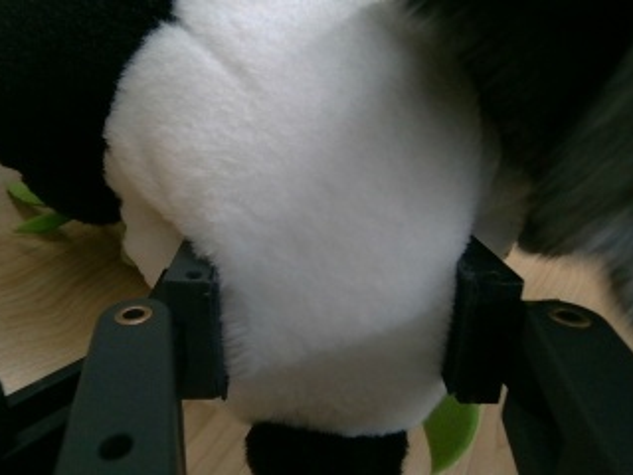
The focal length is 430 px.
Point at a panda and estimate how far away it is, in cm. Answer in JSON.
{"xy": [262, 127], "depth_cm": 7.5}
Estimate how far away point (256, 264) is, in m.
0.08
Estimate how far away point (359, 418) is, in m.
0.09
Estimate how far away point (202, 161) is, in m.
0.08
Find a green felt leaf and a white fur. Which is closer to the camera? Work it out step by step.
Green felt leaf: pixel (44, 222), depth ≈ 17.7 cm
White fur: pixel (295, 123), depth ≈ 7.4 cm
Depths: 7.4 < 17.7
Closer: white fur
